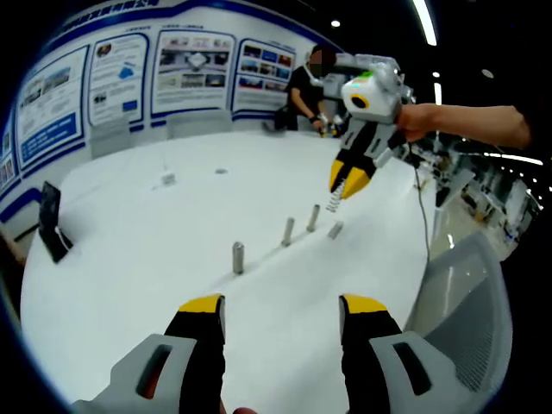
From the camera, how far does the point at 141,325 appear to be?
0.493 ft

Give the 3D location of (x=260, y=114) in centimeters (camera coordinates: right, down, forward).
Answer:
(-25.6, -139.4, 236.3)

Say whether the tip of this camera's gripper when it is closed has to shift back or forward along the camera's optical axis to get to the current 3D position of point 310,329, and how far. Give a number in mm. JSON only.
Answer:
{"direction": "forward", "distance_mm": 83}

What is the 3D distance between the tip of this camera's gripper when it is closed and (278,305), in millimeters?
128

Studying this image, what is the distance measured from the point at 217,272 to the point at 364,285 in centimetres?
23.6

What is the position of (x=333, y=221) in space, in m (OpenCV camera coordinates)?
(0.125, 0.023, 0.407)

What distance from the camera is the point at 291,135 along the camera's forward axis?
1.241 m

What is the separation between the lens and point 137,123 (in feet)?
4.446

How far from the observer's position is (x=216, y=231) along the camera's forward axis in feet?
1.063

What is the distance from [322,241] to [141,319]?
33.4 centimetres

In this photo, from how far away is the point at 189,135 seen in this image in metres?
0.931

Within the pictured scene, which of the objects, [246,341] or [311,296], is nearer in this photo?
[246,341]

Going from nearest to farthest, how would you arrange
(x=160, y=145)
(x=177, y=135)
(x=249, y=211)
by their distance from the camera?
(x=249, y=211) → (x=160, y=145) → (x=177, y=135)

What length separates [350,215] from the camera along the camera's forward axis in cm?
44.1

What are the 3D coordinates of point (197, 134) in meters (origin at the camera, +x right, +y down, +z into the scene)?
(-0.494, -0.462, 0.963)

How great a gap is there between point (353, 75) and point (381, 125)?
2981 mm

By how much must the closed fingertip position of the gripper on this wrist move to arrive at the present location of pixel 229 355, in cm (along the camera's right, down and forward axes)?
(-5.9, 10.6, 4.0)

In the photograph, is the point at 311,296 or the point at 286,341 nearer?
the point at 286,341

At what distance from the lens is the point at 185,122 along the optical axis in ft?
2.856

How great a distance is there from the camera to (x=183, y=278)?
23.0 centimetres

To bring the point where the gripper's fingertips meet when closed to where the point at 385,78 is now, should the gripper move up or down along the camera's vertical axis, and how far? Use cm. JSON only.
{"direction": "up", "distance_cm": 22.2}

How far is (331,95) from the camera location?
2.331m

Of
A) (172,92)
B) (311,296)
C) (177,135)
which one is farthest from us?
(172,92)

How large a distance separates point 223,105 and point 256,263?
2275 mm

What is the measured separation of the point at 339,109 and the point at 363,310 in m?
4.029

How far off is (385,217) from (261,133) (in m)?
0.998

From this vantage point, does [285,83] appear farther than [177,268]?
Yes
